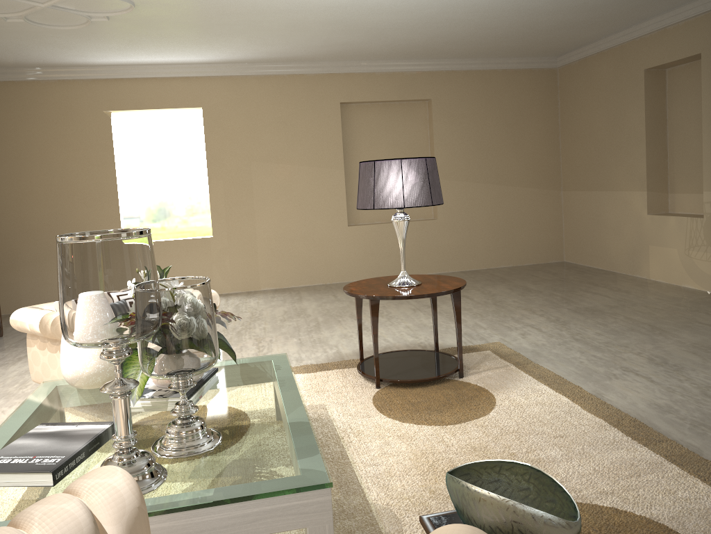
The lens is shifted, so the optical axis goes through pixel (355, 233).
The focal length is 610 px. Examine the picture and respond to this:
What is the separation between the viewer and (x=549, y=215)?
7.18 meters

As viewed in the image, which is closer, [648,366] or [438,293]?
[438,293]

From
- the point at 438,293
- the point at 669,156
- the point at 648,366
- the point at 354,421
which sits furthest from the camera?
the point at 669,156

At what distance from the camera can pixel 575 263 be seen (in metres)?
7.01

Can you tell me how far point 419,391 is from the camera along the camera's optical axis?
310 cm

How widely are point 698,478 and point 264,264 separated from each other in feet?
16.3

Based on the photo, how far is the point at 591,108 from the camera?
6.50m

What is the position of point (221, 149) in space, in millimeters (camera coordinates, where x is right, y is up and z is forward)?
(-1387, 880, 6382)

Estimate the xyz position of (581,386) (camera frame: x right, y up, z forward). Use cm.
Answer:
(112, -76, 306)

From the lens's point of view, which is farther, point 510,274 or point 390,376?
point 510,274

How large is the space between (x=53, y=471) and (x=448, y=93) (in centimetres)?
590

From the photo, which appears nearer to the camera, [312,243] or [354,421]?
[354,421]

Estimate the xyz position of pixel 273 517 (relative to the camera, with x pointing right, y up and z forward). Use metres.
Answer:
(-0.21, -0.73, 1.58)

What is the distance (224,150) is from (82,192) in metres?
1.45

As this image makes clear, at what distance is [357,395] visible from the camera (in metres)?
3.11

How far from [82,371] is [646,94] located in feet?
17.3

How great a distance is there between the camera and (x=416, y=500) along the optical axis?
205 centimetres

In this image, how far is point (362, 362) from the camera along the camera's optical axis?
351cm

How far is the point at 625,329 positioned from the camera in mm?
4067

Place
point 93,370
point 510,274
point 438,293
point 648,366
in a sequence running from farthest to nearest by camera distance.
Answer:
point 510,274, point 648,366, point 438,293, point 93,370

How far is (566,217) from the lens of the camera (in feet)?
23.5

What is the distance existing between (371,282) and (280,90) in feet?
11.7

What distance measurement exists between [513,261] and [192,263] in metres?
3.60
